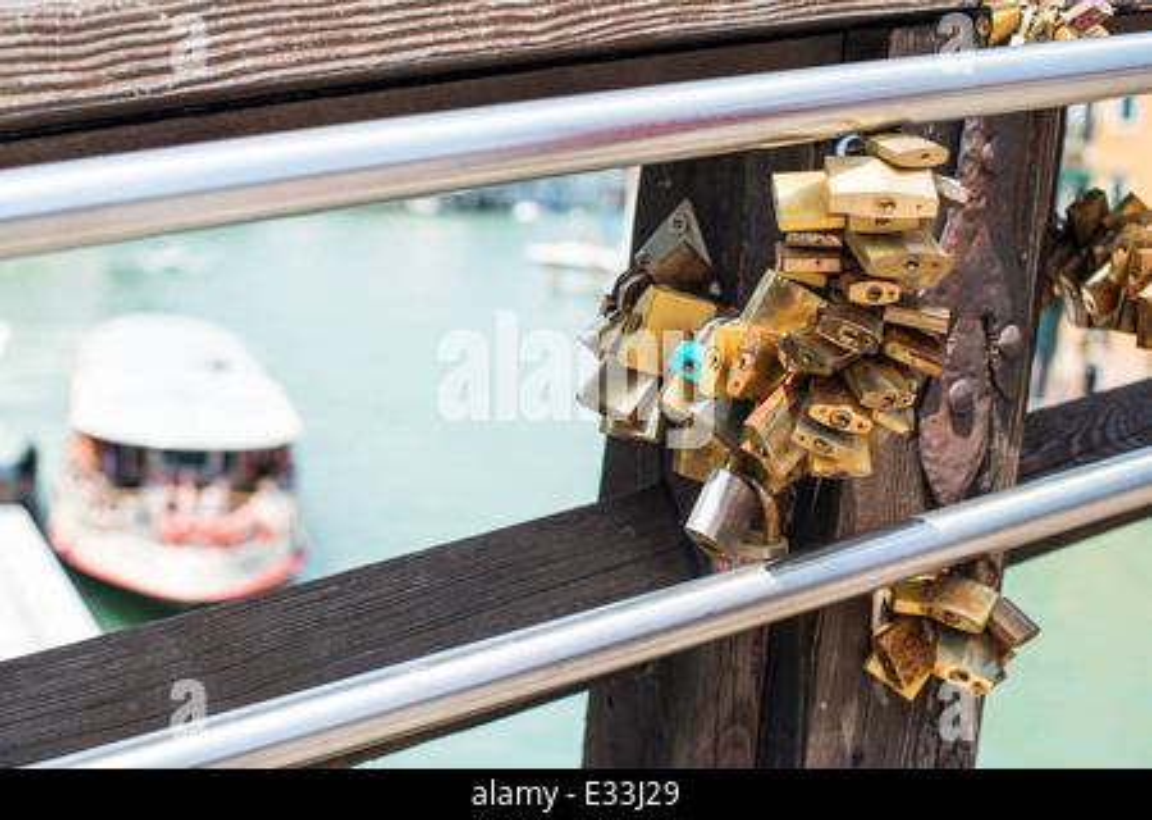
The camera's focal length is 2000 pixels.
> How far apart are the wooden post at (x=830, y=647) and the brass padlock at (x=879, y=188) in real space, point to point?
around 265 mm
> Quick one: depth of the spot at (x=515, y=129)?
around 671 mm
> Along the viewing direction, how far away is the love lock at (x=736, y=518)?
around 815 mm
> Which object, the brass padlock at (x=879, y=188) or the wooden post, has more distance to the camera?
the wooden post
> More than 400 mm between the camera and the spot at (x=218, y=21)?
yes
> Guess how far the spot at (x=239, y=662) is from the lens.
around 847 mm
